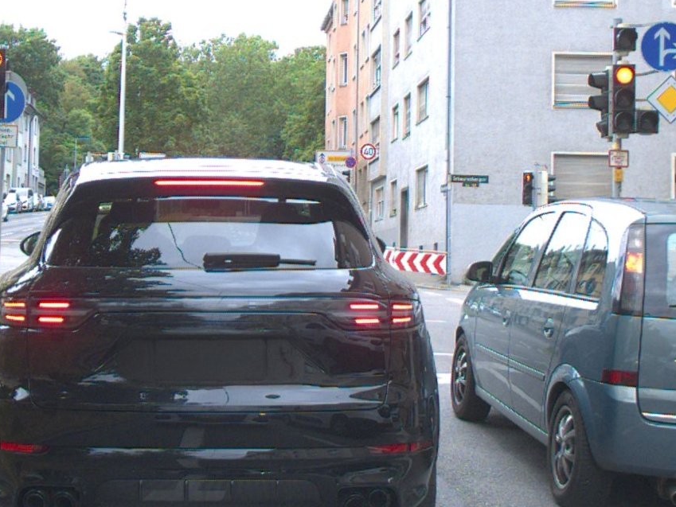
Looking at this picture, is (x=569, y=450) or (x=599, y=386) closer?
(x=599, y=386)

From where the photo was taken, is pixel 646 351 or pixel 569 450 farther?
pixel 569 450

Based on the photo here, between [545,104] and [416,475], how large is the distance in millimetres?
32596

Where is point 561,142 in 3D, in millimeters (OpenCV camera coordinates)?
(6264, -2978, 36803)

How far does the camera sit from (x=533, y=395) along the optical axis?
7.73 meters

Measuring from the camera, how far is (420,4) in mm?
43404

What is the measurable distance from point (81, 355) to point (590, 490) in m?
3.01

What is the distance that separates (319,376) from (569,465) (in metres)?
2.32

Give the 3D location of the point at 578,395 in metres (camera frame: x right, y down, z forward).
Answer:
(1.25, 0.71, 6.91)

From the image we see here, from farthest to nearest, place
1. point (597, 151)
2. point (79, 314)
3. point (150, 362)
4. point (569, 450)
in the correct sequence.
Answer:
point (597, 151), point (569, 450), point (79, 314), point (150, 362)

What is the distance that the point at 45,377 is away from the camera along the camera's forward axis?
4755mm

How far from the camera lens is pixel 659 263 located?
661cm

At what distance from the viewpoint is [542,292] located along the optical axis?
7714 millimetres

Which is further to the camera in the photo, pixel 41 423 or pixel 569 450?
pixel 569 450

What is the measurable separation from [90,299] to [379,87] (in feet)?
155

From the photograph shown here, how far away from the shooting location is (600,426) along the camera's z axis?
6.52 meters

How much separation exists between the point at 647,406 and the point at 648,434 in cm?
13

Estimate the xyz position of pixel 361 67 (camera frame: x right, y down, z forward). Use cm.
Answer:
(108, -826, 5981)

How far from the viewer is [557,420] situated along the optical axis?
723 cm

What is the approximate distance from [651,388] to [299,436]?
2216 mm

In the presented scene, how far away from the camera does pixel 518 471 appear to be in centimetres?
765

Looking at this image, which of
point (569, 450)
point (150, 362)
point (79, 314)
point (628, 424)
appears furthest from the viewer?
point (569, 450)

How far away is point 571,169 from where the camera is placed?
36.9 m
